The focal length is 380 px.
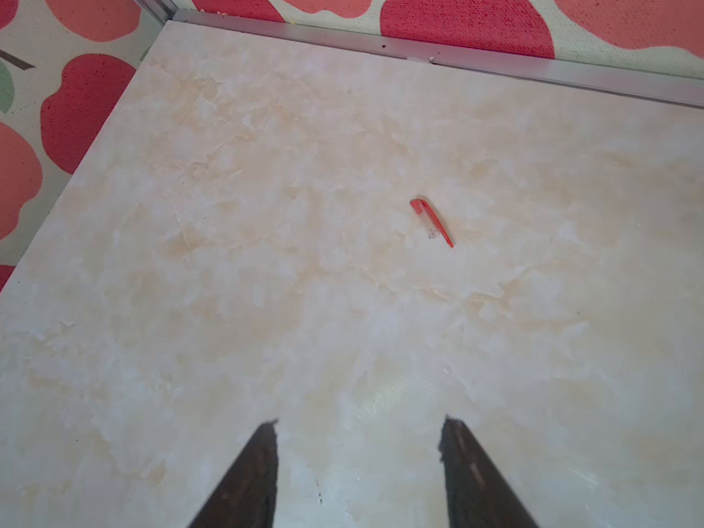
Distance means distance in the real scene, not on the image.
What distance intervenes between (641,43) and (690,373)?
0.762 ft

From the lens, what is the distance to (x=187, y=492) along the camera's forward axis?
1.117ft

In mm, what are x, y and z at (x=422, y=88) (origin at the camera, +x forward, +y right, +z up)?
(350, 69, 161)

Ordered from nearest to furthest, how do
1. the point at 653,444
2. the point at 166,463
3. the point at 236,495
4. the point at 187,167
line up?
the point at 236,495, the point at 653,444, the point at 166,463, the point at 187,167

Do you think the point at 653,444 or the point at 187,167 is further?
the point at 187,167

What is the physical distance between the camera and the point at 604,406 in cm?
24.3

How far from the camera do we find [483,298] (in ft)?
0.935

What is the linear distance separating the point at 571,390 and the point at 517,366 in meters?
0.034

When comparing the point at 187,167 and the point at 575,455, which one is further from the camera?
the point at 187,167

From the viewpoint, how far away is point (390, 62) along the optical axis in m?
0.371

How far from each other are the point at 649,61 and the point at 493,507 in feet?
1.199

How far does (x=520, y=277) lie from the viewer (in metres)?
0.279

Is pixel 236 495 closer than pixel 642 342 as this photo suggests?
Yes

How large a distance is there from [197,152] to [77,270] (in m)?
0.204

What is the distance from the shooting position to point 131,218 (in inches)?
18.12

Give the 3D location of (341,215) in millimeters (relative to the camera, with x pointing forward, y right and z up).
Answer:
(350, -10, 45)

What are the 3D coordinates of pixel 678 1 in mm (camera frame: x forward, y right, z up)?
(242, 228, 172)

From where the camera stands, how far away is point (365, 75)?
0.379 metres

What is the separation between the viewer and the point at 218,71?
0.472 m

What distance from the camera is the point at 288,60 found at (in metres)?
0.428

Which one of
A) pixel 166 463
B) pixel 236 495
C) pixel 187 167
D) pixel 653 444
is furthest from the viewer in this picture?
pixel 187 167

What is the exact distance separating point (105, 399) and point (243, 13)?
0.486m

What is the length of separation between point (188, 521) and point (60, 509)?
155 millimetres
